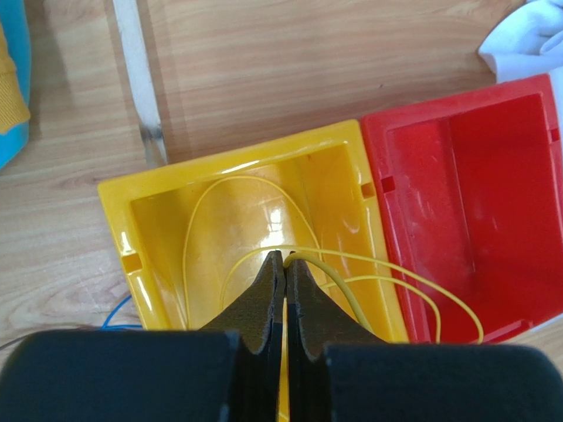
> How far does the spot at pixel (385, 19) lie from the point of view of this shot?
The camera is 26.2 cm from the spot at pixel (385, 19).
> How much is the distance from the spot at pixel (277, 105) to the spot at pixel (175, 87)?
Best guess: 6.4 cm.
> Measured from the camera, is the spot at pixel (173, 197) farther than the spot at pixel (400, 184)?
No
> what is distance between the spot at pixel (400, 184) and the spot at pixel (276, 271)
It's about 18.4 cm.
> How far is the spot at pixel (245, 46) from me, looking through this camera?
Somewhere near 23.9 cm.
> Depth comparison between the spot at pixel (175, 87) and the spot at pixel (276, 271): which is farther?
The spot at pixel (175, 87) is further.
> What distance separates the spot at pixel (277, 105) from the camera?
Depth: 24.8 cm.
